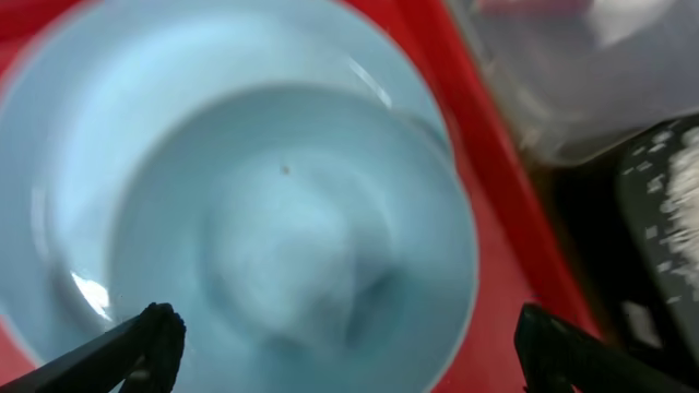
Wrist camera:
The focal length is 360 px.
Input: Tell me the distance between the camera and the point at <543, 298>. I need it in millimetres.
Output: roughly 180mm
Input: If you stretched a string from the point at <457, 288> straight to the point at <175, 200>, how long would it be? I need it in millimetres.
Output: roughly 121mm
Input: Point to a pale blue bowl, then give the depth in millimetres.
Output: <284, 218>, 158mm
